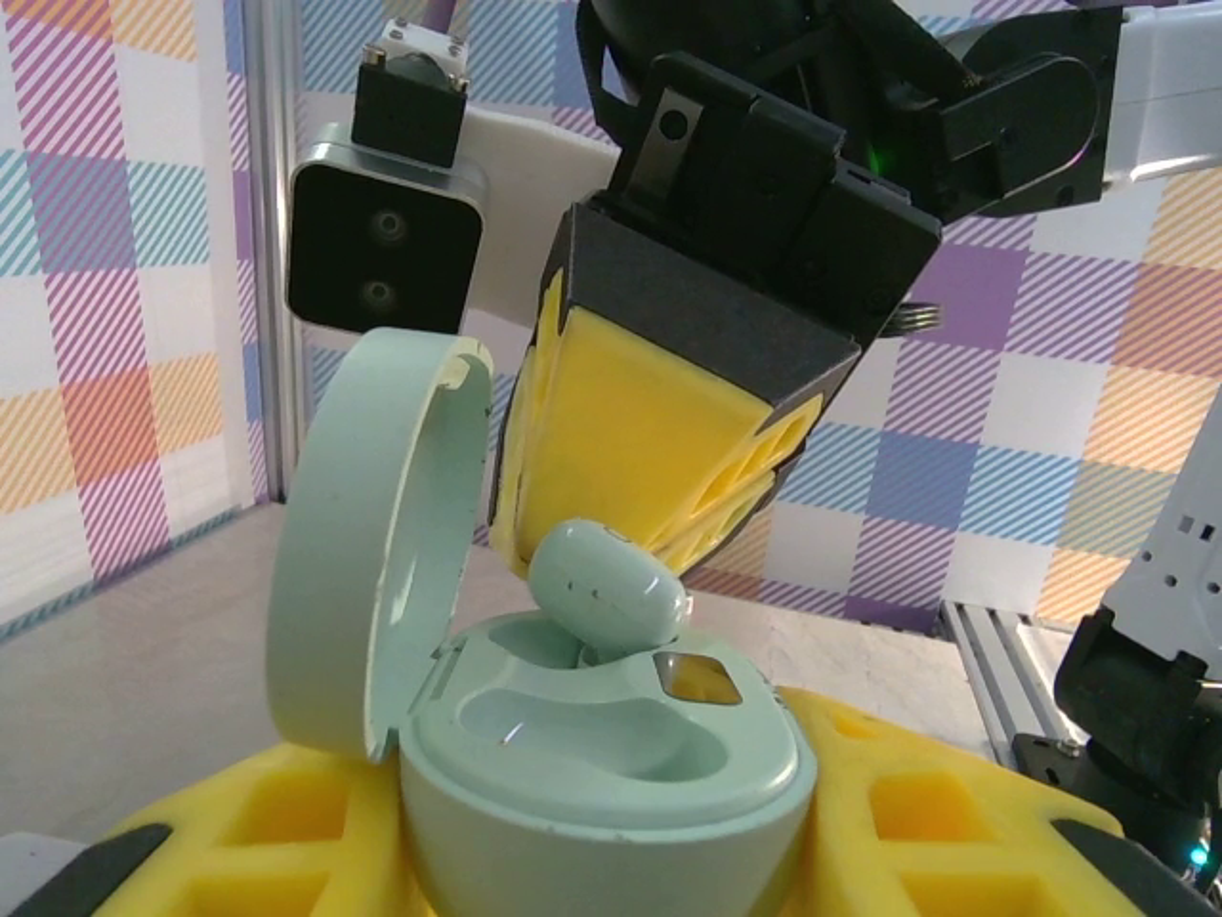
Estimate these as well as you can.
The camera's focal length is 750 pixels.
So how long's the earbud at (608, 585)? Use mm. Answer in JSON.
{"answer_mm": 19}
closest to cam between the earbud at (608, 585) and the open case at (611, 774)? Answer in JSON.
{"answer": "open case"}
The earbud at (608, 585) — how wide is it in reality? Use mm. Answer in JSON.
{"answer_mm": 13}
